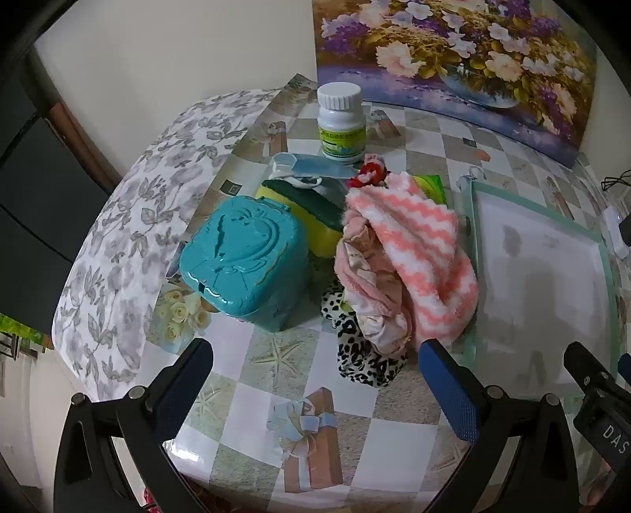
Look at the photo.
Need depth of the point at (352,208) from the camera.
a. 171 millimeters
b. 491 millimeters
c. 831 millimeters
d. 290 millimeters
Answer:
a
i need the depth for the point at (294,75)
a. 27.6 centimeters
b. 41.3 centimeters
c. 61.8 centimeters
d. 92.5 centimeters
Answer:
b
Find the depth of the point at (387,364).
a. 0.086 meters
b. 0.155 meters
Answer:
b
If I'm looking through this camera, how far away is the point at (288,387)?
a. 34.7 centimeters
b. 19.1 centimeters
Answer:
b
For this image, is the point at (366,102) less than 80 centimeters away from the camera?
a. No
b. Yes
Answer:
b
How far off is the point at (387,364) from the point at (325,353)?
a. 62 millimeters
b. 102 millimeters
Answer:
a
